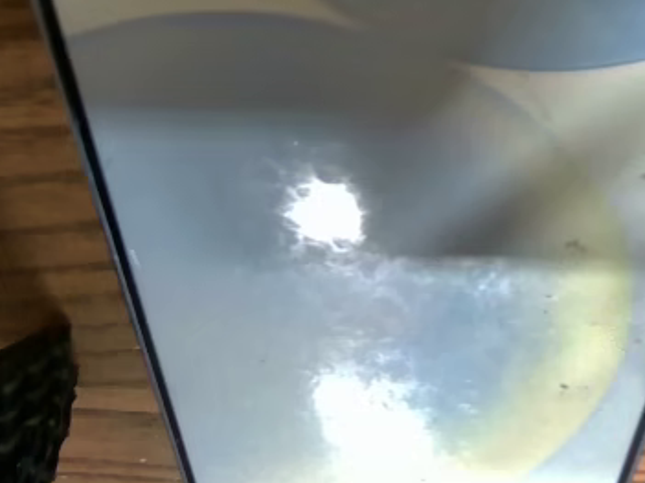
- Where is the phone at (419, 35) left-right relative to the gripper fingers, and how far?
- right by 8 mm
